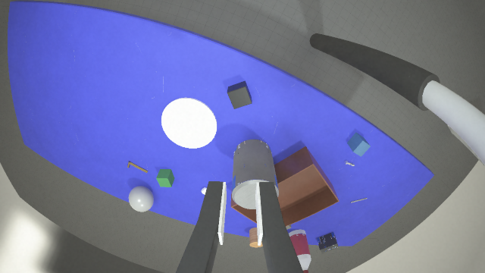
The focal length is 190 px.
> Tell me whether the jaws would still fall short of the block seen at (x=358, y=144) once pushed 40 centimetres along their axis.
No.
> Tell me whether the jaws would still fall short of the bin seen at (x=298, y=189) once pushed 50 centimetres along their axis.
No.
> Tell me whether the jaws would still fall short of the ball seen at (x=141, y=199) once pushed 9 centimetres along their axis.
Yes.
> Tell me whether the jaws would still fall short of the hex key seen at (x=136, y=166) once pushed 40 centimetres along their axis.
No.
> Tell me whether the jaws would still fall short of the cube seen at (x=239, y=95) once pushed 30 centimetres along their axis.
No.
